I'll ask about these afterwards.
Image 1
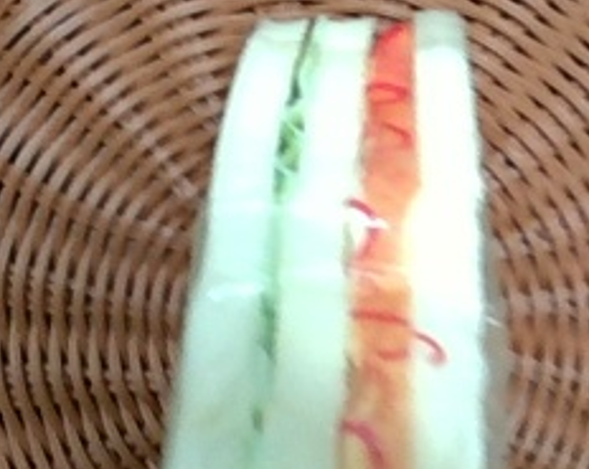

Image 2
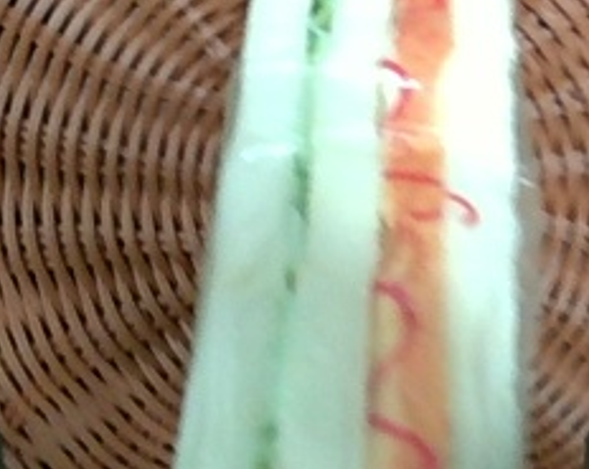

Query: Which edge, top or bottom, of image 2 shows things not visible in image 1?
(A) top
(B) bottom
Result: (B)
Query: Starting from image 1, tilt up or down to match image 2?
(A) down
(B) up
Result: (A)
